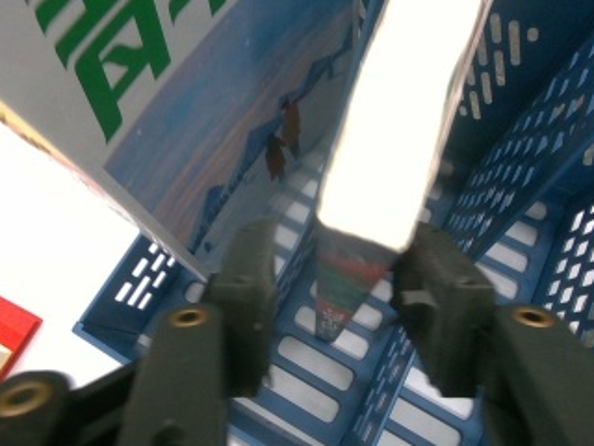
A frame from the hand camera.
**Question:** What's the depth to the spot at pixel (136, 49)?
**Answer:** 12.5 cm

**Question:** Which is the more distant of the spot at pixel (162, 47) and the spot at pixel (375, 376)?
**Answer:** the spot at pixel (375, 376)

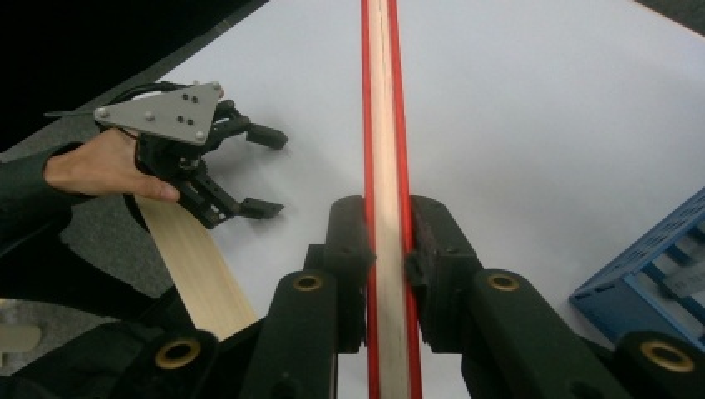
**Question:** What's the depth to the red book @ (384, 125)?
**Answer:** 11.1 cm

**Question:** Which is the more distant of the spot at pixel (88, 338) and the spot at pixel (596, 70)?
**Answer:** the spot at pixel (88, 338)

